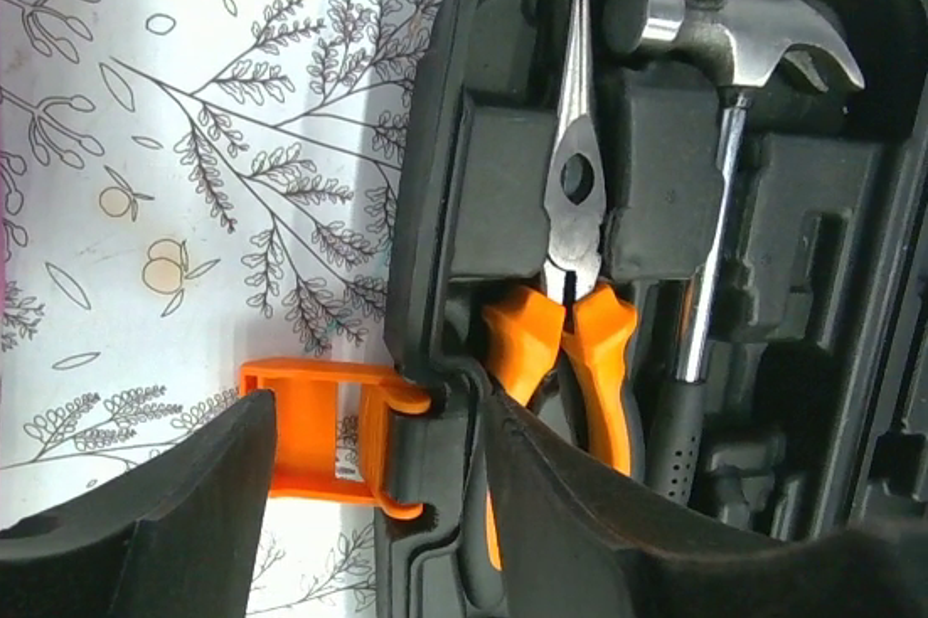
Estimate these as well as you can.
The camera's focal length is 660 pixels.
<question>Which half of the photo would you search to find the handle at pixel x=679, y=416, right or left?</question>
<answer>right</answer>
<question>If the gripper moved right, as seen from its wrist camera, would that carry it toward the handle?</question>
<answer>yes</answer>
